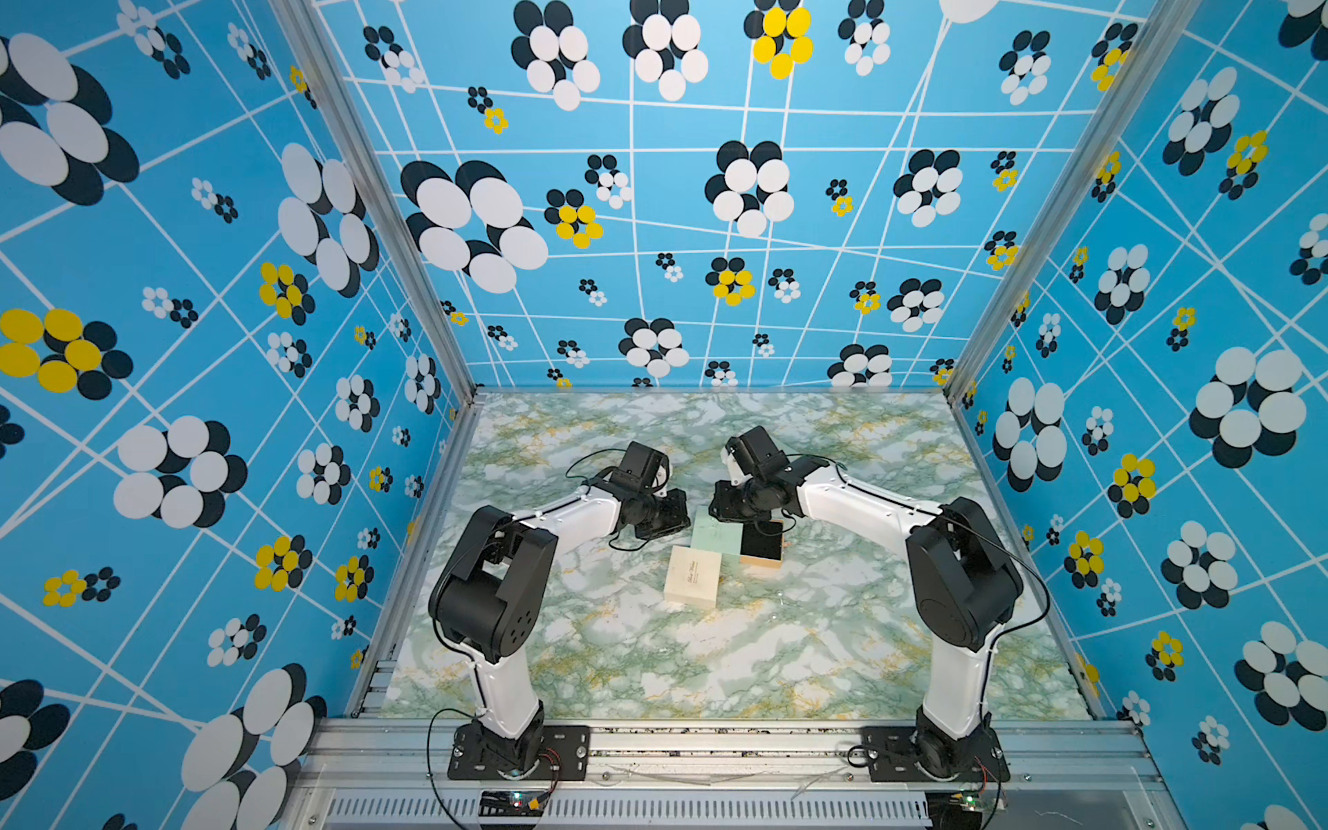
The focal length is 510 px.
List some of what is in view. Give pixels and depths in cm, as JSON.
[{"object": "cream drawer jewelry box", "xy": [692, 575], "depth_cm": 89.4}, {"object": "aluminium front rail frame", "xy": [377, 773], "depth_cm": 74.2}]
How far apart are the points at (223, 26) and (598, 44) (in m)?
0.457
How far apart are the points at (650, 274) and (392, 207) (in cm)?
47.7
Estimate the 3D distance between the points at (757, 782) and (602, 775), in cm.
22.4
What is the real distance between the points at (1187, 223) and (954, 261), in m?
0.352
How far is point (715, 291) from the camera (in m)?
1.068
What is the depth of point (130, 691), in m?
0.518
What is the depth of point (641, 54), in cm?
75.7
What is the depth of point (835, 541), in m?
0.975
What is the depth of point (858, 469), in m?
1.087
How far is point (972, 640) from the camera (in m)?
0.498
